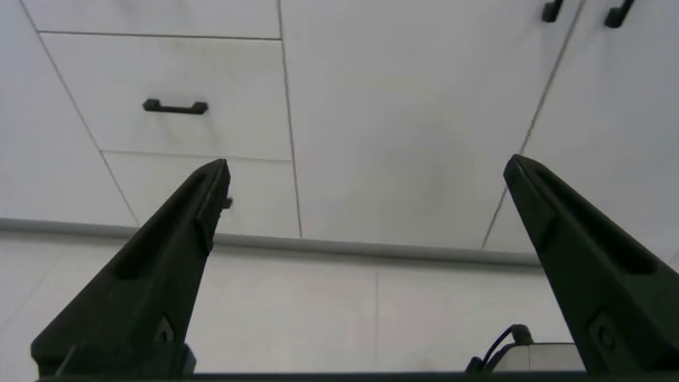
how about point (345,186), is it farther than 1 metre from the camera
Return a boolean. False
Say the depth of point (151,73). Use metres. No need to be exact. 0.57 metres.
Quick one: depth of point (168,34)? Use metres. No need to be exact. 0.53 metres.
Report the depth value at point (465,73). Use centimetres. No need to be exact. 52 centimetres.
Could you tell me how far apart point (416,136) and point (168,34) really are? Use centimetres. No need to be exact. 40 centimetres.
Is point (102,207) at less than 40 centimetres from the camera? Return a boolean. False
